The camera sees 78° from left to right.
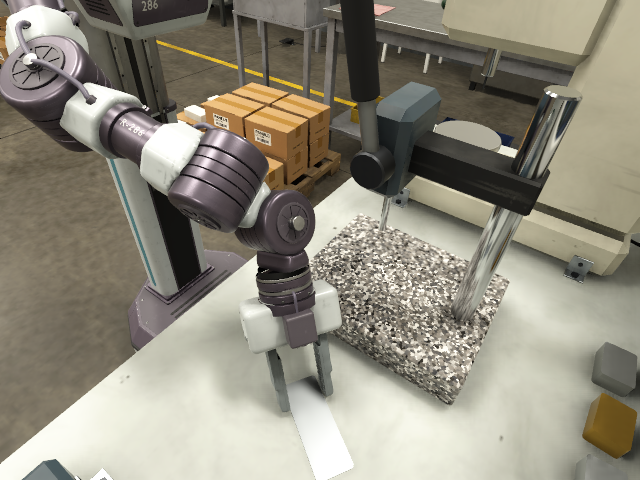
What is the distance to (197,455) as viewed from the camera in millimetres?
441

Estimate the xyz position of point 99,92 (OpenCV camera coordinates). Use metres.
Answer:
(-0.225, -0.151, 0.401)

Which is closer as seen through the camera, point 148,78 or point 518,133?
point 148,78

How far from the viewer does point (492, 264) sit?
462 mm

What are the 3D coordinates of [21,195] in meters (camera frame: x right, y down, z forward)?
(-1.698, -0.253, 2.232)

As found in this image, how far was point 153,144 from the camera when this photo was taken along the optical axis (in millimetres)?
372

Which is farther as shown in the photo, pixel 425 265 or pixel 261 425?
pixel 425 265

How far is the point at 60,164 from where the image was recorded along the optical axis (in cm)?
248.8

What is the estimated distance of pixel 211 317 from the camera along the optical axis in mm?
582

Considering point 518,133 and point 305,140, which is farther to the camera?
point 518,133

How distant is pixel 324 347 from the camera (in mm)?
474

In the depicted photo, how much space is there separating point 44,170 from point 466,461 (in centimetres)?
281.0

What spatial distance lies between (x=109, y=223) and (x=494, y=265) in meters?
2.102

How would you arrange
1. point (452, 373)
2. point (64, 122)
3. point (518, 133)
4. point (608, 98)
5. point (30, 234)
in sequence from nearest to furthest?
point (64, 122) → point (452, 373) → point (608, 98) → point (30, 234) → point (518, 133)

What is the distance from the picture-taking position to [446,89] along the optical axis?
3780 millimetres

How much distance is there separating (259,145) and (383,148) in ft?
6.015

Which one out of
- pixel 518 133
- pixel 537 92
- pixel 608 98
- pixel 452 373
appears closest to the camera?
pixel 452 373

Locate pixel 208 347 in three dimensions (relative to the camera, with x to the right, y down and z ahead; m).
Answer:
(-0.155, 0.149, 0.544)

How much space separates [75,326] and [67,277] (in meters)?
0.307

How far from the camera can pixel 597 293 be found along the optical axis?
2.151 ft

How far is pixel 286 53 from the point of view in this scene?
4.360 meters

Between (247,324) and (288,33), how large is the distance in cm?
528.6

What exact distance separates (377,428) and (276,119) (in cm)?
188.2
